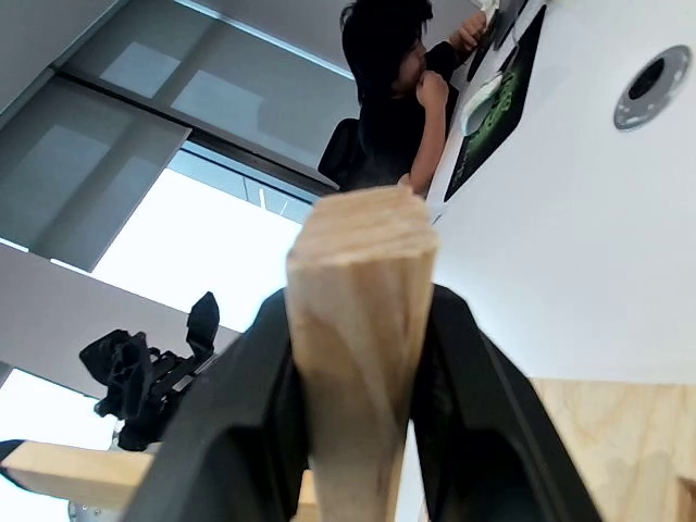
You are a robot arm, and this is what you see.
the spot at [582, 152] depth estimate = 28.8 centimetres
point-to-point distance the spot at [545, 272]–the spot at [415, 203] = 24.1 centimetres
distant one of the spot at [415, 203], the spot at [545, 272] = the spot at [545, 272]
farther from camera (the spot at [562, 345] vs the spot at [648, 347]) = the spot at [562, 345]
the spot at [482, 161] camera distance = 55.4 centimetres
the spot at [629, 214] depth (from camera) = 21.0 centimetres
